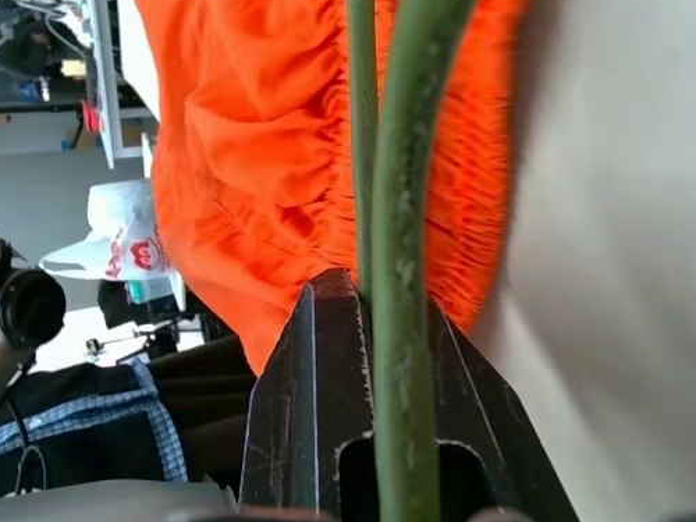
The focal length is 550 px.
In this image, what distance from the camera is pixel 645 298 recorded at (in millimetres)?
102

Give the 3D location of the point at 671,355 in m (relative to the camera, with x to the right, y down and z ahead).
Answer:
(0.058, 0.017, 0.100)

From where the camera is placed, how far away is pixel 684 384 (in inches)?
3.91

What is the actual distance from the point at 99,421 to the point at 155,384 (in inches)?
4.36

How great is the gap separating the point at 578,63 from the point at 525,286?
48mm

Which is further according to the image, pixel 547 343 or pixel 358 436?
pixel 547 343

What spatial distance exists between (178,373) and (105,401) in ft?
0.427

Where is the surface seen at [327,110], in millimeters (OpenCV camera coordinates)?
(-5, -37, 135)

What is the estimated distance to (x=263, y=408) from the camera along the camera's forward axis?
64 mm

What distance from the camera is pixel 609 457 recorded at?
11.6cm

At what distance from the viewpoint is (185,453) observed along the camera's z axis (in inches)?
29.81

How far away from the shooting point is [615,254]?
0.105 meters

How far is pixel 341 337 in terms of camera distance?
0.069 metres

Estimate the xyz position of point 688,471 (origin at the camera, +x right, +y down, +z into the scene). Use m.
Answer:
(0.061, 0.038, 0.102)

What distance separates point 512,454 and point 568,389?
6.7cm

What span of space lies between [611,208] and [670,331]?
0.024 m

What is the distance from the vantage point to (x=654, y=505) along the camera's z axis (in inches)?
4.27

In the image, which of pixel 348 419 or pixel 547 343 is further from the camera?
pixel 547 343

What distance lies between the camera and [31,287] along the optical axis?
1.447 feet

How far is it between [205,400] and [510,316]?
0.827 metres
